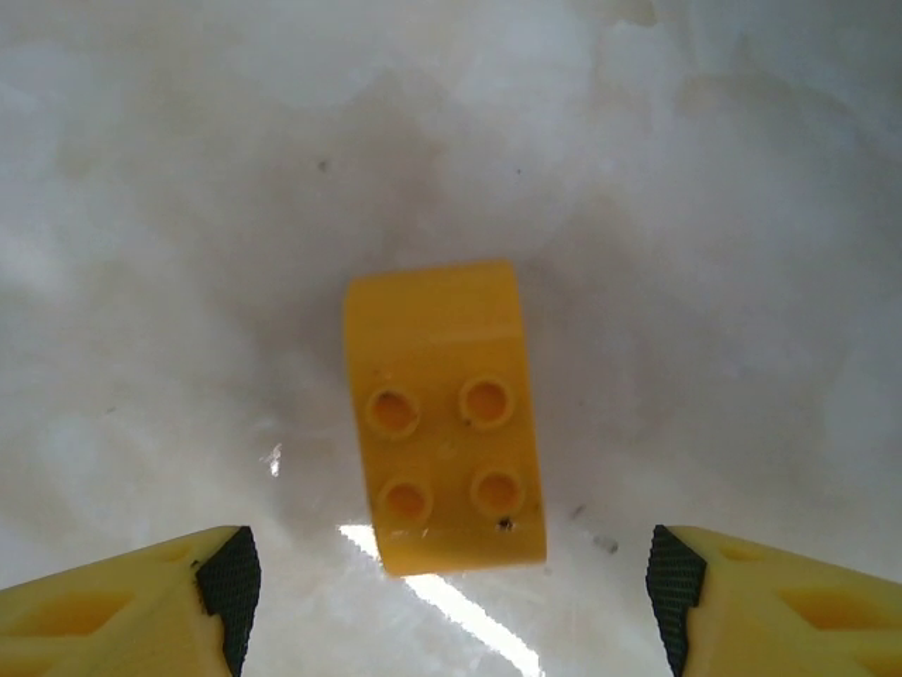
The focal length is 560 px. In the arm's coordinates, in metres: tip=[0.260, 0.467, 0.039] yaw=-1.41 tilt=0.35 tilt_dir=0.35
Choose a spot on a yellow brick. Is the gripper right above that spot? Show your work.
Yellow brick: at (444, 416)
Where the gripper would land: (457, 535)
Offset right in the image ≈ -0.001 m
Offset up in the image ≈ 0.023 m
Image right, in the arm's axes = (cos(yaw), sin(yaw)) = (cos(-1.41), sin(-1.41)) = (0.160, -0.987)
Image up, in the arm's axes = (-sin(yaw), cos(yaw)) = (0.987, 0.160)
Move = offset right × image right + offset up × image up = -0.001 × (0.160, -0.987) + 0.023 × (0.987, 0.160) = (0.023, 0.005) m
New position = tip + move = (0.260, 0.467) + (0.023, 0.005) = (0.283, 0.472) m
Distance to move = √(0.023² + 0.005²) = 0.024 m
Lined up (within 0.02 m)? 0.024 ≥ 0.02, so no
